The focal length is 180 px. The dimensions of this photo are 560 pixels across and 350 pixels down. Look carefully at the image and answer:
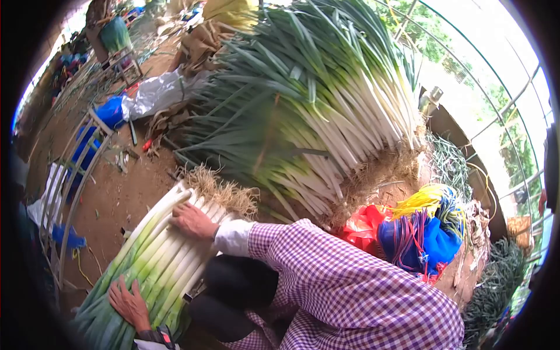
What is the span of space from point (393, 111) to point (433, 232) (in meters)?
0.621

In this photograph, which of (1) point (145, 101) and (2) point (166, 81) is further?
(1) point (145, 101)

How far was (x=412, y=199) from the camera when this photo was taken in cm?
95.2

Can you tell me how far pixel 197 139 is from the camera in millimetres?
902

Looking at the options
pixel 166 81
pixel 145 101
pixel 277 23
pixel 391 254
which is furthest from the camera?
pixel 145 101

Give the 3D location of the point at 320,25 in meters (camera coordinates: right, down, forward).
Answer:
(0.156, -0.648, 0.606)

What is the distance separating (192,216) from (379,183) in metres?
1.040

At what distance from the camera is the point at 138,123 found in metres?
1.025

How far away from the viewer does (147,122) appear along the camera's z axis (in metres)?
1.004

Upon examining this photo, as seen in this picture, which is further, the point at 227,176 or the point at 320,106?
the point at 227,176

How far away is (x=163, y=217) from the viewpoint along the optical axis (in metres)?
0.443

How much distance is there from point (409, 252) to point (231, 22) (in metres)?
1.713

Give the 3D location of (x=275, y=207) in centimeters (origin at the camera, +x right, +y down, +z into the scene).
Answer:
(-4.8, 19.1, 86.8)

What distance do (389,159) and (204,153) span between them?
0.916m

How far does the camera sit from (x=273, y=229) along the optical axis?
34.1 cm

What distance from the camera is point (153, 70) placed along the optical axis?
1238 mm

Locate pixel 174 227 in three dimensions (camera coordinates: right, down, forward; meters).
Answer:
(-0.304, 0.161, 0.407)

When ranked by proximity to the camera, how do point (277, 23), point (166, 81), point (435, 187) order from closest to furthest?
point (277, 23) < point (435, 187) < point (166, 81)

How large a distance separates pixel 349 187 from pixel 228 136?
0.599 m

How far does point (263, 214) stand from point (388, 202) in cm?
78.9

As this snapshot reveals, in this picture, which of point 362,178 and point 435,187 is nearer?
point 362,178

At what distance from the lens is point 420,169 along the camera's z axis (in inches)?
41.98

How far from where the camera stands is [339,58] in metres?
0.613
